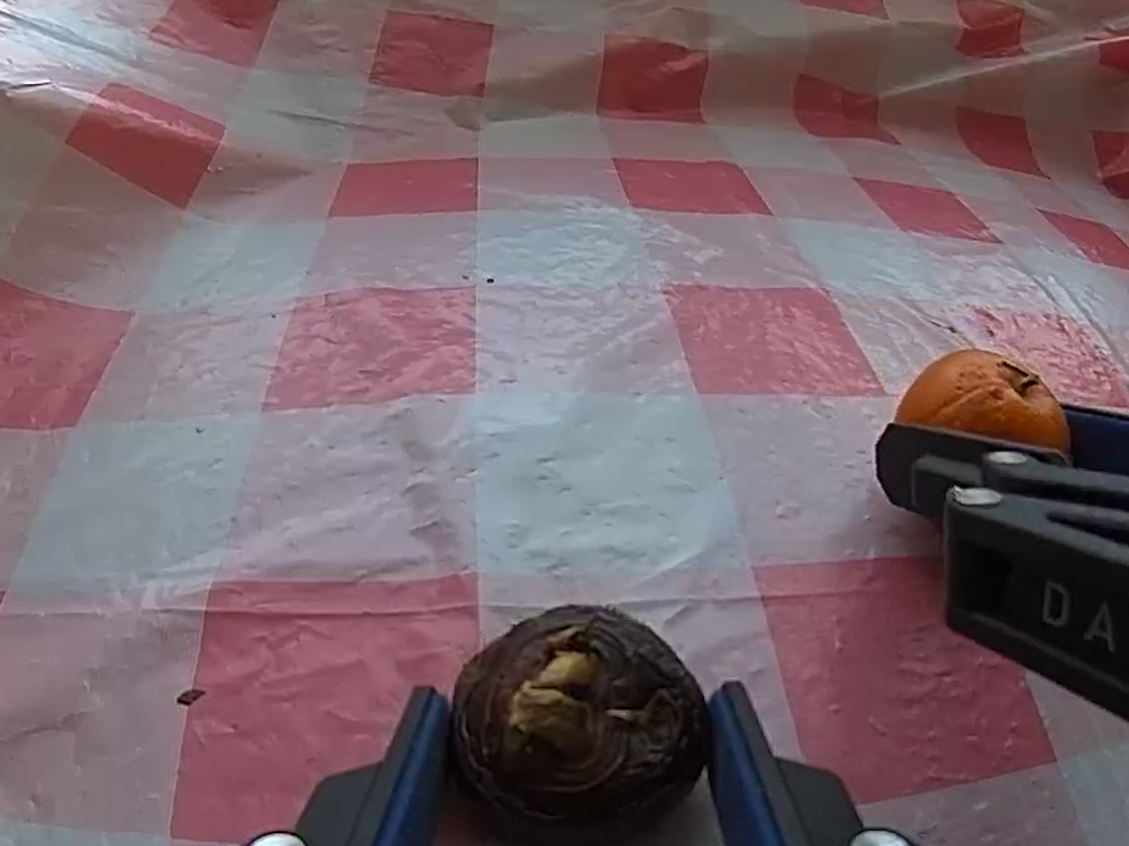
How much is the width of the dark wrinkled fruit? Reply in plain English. Looks like 38 mm.
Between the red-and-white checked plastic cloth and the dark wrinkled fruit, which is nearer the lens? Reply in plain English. The dark wrinkled fruit is in front.
